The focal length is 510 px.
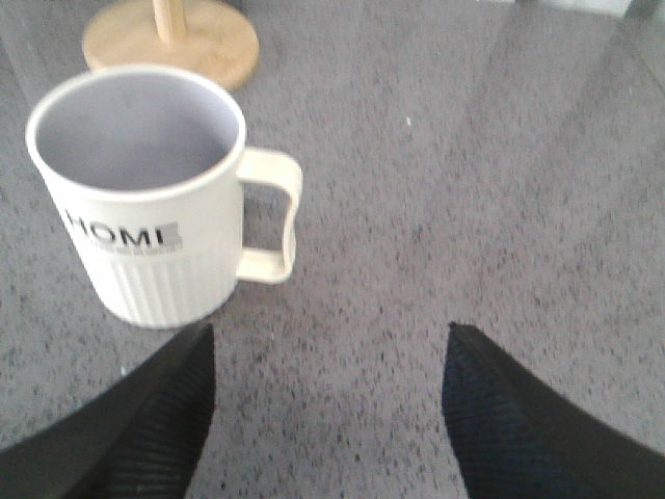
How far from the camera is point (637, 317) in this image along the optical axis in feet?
0.97

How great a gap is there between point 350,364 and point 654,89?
39.4 cm

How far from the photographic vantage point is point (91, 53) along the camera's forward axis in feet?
1.24

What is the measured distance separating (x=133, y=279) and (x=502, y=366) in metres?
0.17

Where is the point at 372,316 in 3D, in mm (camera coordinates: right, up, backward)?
(23, -43, -276)

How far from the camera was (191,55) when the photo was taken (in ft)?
1.28

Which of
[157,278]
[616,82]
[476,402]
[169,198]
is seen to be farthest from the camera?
[616,82]

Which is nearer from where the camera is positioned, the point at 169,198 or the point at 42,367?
the point at 169,198

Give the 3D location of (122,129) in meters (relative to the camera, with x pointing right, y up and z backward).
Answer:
(-0.100, 0.052, -0.249)

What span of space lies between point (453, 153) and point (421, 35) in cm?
15.6

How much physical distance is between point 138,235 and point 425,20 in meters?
0.39

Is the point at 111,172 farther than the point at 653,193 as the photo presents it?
No

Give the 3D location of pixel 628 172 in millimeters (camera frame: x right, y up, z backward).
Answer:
(220, 48, -380)

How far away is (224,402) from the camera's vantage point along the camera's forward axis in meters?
0.24

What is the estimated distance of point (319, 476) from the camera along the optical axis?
0.22 meters

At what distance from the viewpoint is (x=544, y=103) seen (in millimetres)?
423

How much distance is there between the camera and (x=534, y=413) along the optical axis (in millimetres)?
78

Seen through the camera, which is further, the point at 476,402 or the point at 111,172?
the point at 111,172

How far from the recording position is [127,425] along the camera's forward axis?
7.2cm

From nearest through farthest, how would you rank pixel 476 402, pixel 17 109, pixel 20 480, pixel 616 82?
pixel 20 480, pixel 476 402, pixel 17 109, pixel 616 82

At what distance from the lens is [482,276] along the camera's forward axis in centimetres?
30.2

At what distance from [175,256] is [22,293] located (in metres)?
0.10
